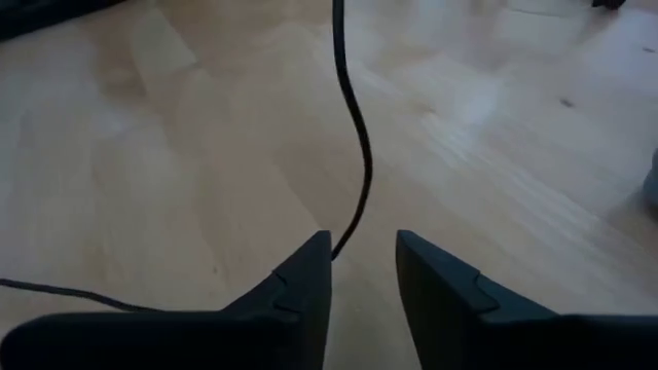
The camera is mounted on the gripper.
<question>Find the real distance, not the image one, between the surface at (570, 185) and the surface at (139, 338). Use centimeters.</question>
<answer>15.4</answer>
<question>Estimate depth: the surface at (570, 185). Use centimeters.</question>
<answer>13.4</answer>
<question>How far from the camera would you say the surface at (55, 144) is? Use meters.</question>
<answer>0.211</answer>
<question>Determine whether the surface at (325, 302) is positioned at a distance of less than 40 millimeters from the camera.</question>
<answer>no</answer>
